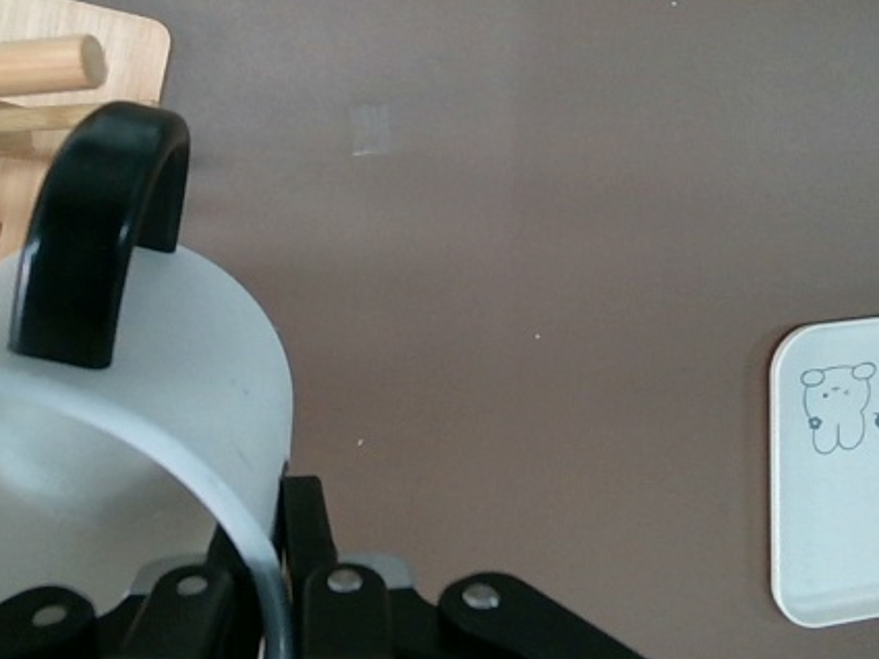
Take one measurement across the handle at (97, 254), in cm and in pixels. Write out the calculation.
Real size ≈ 4.5 cm
Edge pixels: (66, 364), (140, 105)
Size in pixels = √((140 - 66)² + (364 - 105)²) = 269 px
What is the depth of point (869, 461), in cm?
56.7
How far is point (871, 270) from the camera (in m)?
0.557
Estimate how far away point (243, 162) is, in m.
0.477
